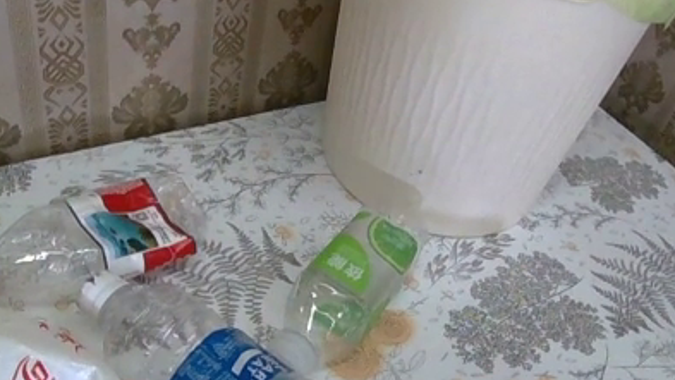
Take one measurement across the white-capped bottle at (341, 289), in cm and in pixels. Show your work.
Physical span ≈ 6.0 cm
Edges: (308, 266), (379, 317)
Span in the image = sqrt((379 - 308)^2 + (317 - 266)^2) = 87 px
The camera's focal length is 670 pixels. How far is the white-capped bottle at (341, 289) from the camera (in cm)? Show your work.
Distance = focal length * physical span / span in the image = 670 * 6.0 / 87 = 46.2 cm
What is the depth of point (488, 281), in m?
0.564
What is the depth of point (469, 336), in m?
0.515
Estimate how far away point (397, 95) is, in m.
0.504
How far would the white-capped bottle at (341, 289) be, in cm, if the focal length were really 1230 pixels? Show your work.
Distance = focal length * physical span / span in the image = 1230 * 6.0 / 87 = 84.8 cm
